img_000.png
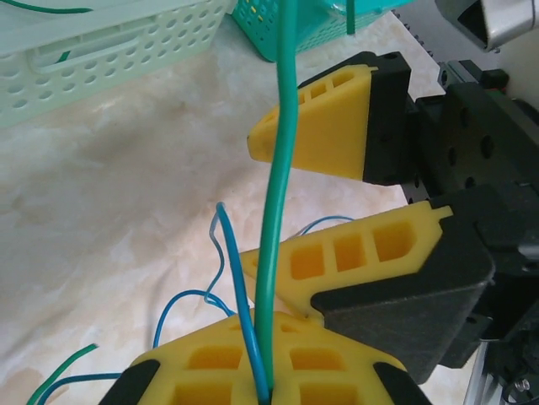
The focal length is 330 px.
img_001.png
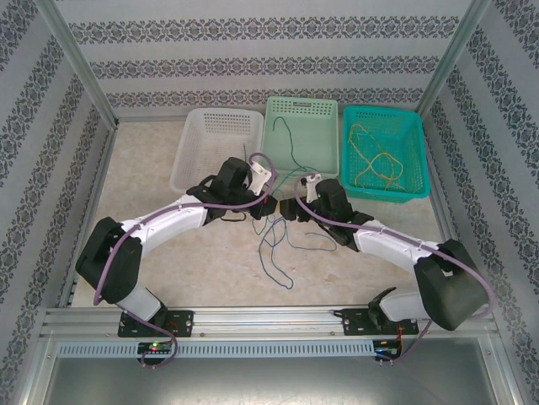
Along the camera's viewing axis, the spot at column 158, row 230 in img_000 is 9.0 inches out.
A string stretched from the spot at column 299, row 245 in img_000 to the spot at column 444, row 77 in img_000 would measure 4.4 inches.
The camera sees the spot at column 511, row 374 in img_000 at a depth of 13.0 inches.
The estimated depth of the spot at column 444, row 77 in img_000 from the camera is 5.8 inches.
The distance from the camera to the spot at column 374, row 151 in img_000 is 6.3 inches.
